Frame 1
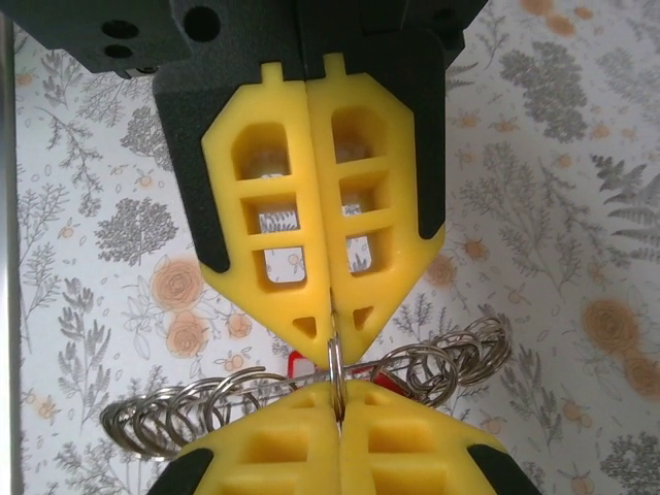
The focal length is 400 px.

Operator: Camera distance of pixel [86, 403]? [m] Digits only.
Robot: 0.272
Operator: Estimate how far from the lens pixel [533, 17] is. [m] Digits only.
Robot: 0.445
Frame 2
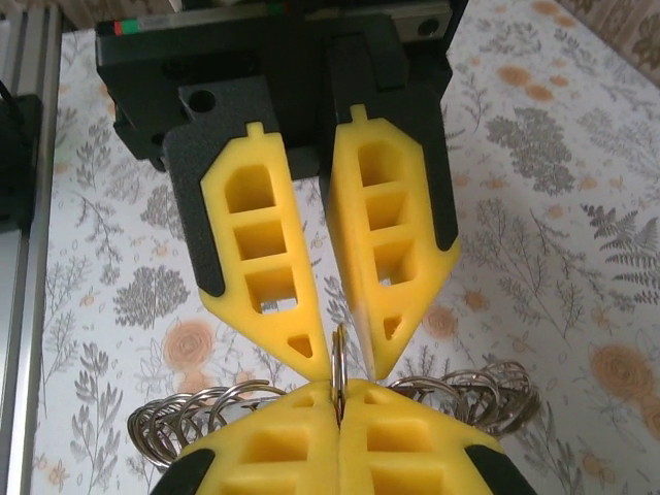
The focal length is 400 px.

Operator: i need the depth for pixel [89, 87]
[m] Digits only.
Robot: 0.493
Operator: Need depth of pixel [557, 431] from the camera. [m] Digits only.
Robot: 0.286
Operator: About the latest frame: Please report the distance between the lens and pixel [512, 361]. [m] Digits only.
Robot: 0.312
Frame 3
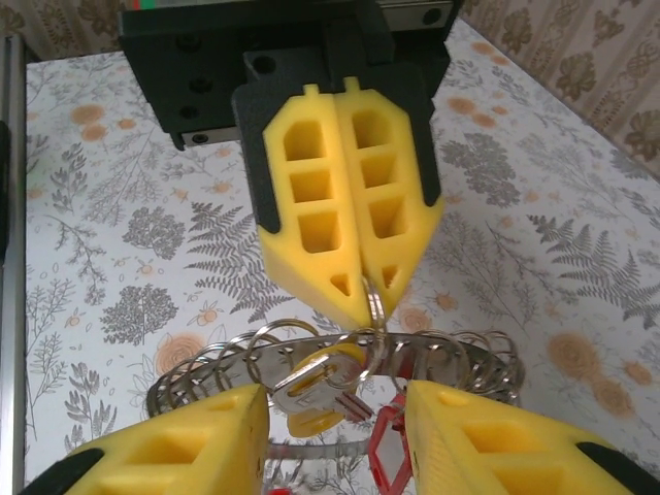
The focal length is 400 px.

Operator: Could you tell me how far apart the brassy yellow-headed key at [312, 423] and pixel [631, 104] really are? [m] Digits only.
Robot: 0.634
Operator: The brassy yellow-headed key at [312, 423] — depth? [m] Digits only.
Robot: 0.125
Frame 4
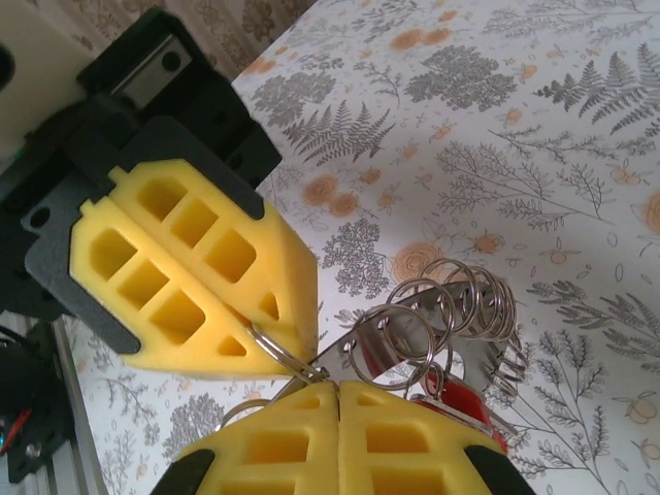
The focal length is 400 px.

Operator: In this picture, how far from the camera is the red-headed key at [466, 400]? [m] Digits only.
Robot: 0.146
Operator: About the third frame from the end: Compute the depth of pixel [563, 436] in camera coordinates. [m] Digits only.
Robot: 0.285
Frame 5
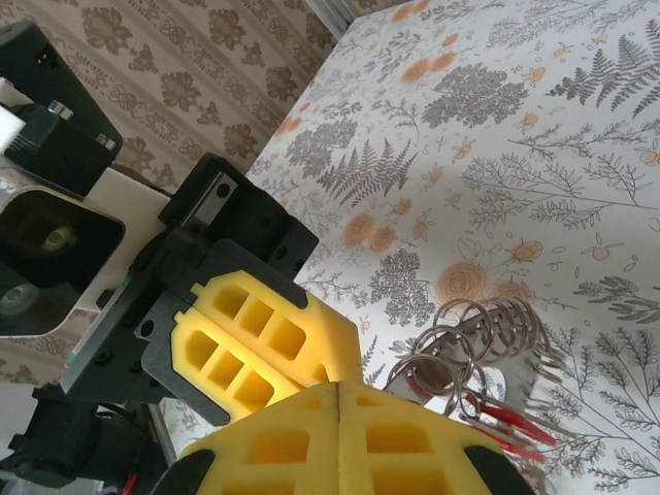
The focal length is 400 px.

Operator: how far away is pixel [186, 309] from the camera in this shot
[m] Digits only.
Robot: 0.134
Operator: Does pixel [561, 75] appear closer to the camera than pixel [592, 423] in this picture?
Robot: No.
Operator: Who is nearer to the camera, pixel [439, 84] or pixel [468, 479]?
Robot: pixel [468, 479]
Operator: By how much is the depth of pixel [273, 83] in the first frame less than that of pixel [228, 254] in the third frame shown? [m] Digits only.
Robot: 0.321
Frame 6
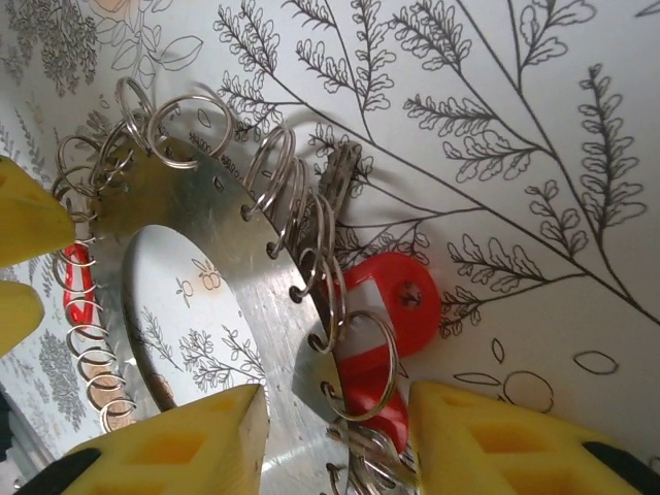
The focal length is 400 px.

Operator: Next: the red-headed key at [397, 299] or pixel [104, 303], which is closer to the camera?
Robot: red-headed key at [397, 299]
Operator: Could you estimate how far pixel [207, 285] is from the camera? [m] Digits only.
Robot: 0.132
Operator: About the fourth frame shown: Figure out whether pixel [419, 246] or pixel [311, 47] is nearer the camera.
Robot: pixel [419, 246]
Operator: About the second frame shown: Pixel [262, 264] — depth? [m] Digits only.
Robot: 0.093
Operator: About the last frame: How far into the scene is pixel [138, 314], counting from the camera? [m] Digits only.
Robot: 0.164
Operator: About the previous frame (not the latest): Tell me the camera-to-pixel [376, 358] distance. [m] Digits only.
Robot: 0.337
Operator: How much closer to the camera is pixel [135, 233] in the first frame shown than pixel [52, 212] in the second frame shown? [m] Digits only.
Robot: 0.070
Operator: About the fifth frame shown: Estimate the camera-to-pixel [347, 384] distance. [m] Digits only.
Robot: 0.086
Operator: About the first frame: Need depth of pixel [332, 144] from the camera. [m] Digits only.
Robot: 0.077
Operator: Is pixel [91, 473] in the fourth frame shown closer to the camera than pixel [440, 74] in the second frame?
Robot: No.
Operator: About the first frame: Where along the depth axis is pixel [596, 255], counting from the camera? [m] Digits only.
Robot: 0.339
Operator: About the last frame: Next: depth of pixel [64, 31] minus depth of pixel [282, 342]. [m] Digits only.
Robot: 0.050
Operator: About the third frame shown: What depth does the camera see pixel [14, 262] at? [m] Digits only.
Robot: 0.372
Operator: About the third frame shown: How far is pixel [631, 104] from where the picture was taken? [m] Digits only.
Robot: 0.539
